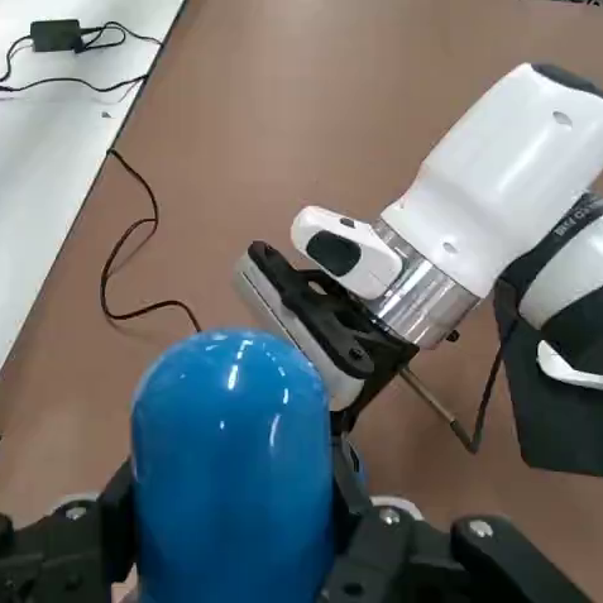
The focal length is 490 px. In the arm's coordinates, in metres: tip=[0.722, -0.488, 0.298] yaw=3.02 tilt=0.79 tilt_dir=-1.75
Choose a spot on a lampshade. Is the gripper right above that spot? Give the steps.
Lampshade: at (230, 451)
Spot straight below the gripper: (244, 465)
Offset right in the image ≈ -0.003 m
Offset up in the image ≈ -0.011 m, ignoring height (the point only appears above the landing spot because of the viewpoint)
Image right, in the arm's axes = (cos(yaw), sin(yaw)) = (cos(3.02), sin(3.02)) = (-0.993, 0.121)
Image up, in the arm's axes = (-sin(yaw), cos(yaw)) = (-0.121, -0.993)
Move = offset right · image right + offset up · image up = -0.003 · (-0.993, 0.121) + (-0.011) · (-0.121, -0.993) = (0.004, 0.011) m
New position = tip + move = (0.722, -0.488) + (0.004, 0.011) = (0.726, -0.477) m
Length of the move = √(0.004² + 0.011²) = 0.012 m
Lined up (within 0.02 m)? 0.012 < 0.02, so yes
